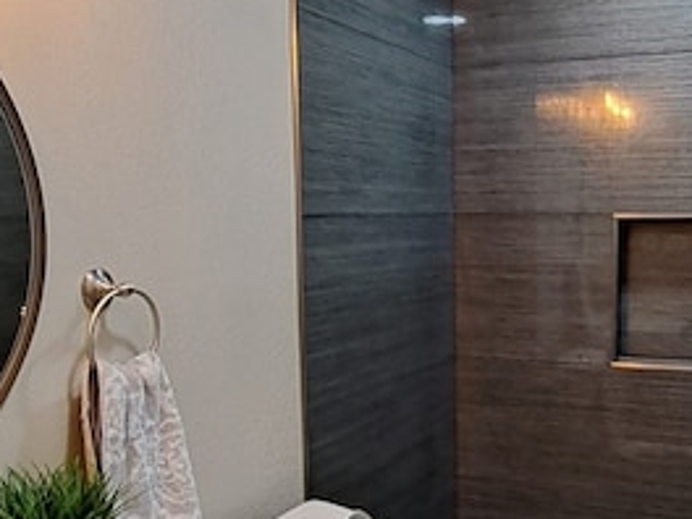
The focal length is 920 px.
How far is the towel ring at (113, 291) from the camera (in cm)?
147.9
